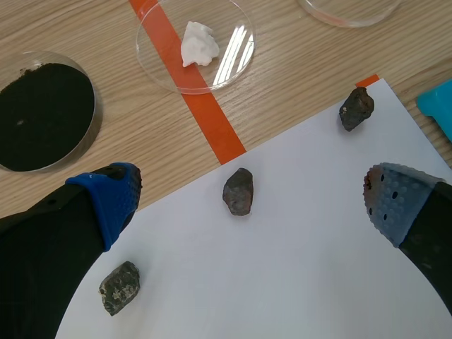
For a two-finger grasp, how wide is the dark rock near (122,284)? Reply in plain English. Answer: Just about 2.6 cm.
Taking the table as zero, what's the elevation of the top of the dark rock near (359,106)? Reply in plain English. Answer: It reaches 2.1 cm.
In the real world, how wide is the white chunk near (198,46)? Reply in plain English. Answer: Somewhere near 2.4 cm.
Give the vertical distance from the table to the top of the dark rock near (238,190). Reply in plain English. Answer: Its top is 1.9 cm up.
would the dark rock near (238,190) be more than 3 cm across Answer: No
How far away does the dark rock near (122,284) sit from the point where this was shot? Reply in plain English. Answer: 15.6 cm or so.
